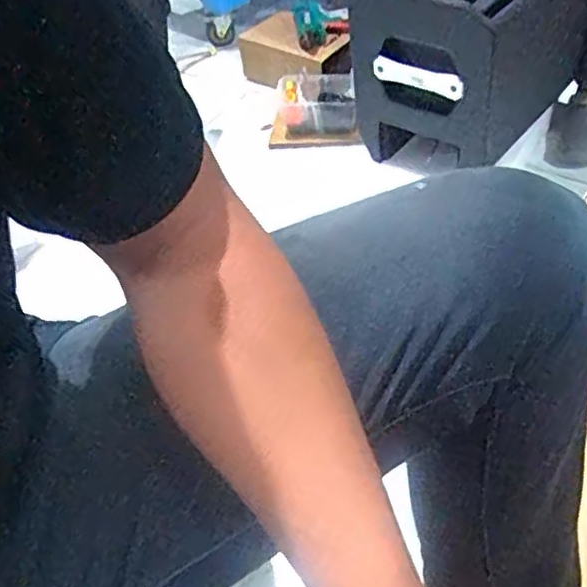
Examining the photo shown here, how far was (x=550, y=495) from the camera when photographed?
0.463m

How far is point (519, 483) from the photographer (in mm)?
438

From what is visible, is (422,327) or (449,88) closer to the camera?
(422,327)

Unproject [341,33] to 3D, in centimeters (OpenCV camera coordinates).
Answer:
(10.4, -56.1, 147.1)

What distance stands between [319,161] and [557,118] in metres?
0.494

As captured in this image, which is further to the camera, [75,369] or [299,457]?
[75,369]

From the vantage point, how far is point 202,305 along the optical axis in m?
0.338

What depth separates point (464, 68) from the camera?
3.174 ft

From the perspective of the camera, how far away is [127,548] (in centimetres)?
39.8

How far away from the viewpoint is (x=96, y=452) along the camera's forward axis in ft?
1.314

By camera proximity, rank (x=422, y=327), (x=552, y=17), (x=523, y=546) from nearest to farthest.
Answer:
(x=422, y=327) < (x=523, y=546) < (x=552, y=17)

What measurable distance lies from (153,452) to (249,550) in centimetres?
9.2

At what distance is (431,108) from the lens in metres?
1.055

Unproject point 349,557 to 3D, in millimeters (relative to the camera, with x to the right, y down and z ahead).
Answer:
(26, 122, 316)

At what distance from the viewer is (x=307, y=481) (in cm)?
32.6

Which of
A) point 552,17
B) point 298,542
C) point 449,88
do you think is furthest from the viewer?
point 552,17

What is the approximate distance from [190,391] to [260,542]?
0.458 ft

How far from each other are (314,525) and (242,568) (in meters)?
0.148

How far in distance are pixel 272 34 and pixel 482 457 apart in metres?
1.330

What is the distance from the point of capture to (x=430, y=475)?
1.345 ft

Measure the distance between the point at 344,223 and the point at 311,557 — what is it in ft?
0.632

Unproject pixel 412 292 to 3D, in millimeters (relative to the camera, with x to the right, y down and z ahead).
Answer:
(65, -1, 372)

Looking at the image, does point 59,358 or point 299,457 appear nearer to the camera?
point 299,457
